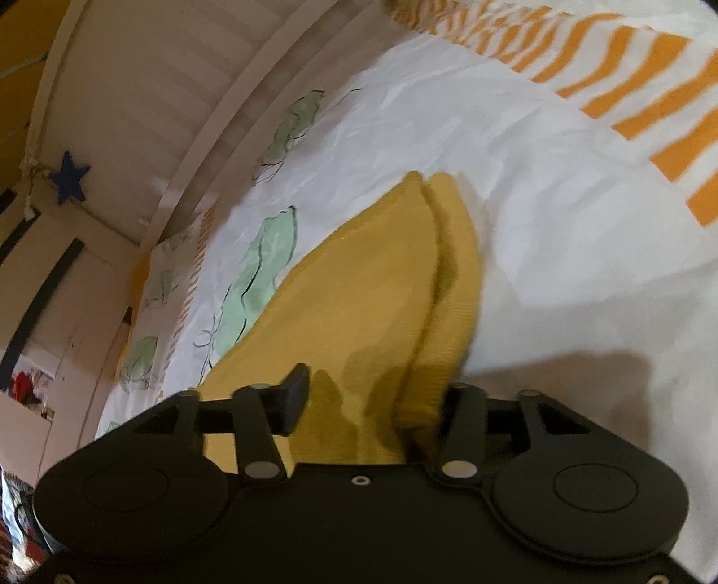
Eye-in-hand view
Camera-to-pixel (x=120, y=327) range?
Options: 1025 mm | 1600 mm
1025 mm
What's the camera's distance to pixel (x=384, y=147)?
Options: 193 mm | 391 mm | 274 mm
274 mm
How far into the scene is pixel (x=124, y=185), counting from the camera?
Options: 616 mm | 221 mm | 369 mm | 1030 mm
1030 mm
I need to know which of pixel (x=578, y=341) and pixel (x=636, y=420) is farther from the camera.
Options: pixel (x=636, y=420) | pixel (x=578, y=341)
pixel (x=578, y=341)
